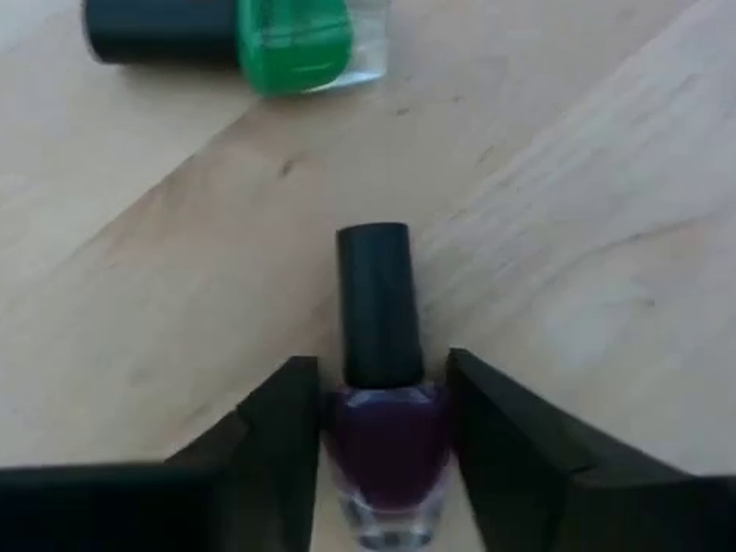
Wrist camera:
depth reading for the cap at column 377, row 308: 9 cm.
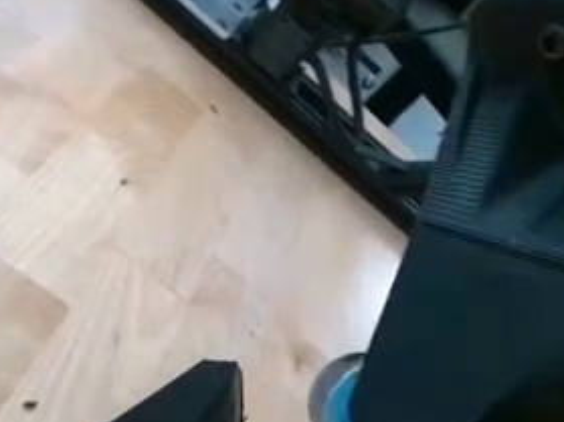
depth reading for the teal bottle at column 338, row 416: 8 cm.
